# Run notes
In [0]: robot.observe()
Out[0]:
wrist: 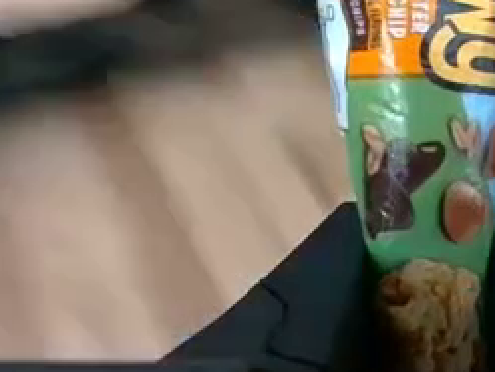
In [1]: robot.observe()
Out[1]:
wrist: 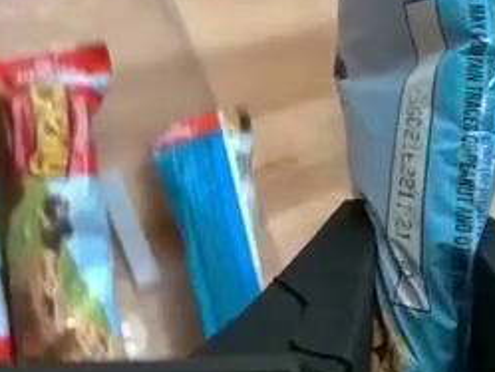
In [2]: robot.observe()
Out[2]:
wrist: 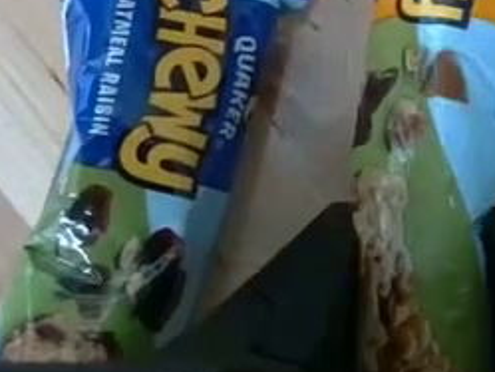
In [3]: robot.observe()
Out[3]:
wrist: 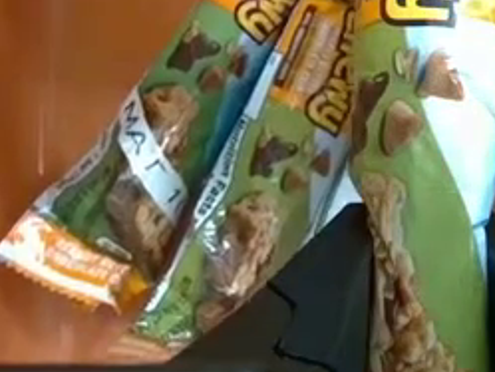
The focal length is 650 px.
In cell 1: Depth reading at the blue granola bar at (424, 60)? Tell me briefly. Somewhere near 8.6 centimetres.
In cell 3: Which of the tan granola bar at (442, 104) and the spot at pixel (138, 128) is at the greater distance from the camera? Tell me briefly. My answer is the spot at pixel (138, 128).
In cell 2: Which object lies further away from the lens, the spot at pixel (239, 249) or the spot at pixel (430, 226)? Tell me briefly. The spot at pixel (239, 249) sits farther back.
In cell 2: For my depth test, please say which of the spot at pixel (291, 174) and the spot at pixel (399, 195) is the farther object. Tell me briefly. The spot at pixel (291, 174) is further.
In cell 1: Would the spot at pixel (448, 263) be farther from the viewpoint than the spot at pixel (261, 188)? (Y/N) N
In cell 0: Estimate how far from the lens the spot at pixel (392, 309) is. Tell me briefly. It's 8.3 centimetres away.
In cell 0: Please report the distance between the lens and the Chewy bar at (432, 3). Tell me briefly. That's 8.1 centimetres.
